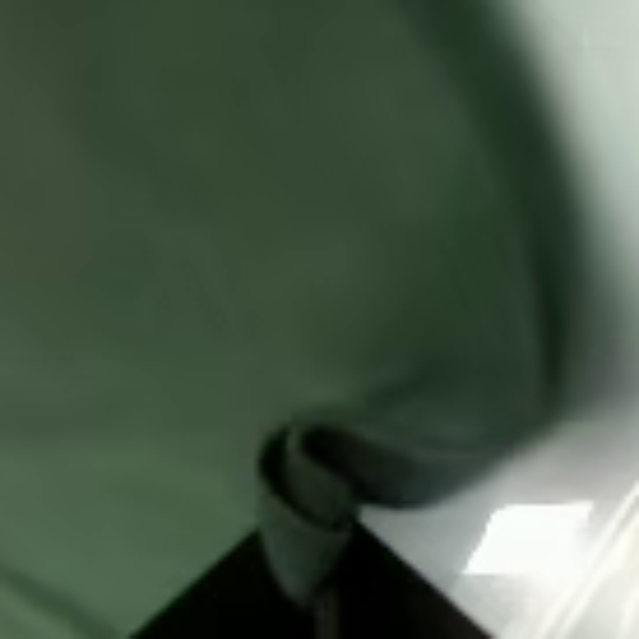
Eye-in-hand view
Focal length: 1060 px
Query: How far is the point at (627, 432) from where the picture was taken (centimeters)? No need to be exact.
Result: 16 centimeters
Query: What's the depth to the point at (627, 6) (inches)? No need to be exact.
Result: 5 inches
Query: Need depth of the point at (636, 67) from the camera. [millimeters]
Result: 133 millimeters
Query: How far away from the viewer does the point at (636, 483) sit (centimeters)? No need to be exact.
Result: 16 centimeters
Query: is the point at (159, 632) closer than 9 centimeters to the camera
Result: no
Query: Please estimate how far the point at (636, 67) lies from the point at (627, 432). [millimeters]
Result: 57 millimeters
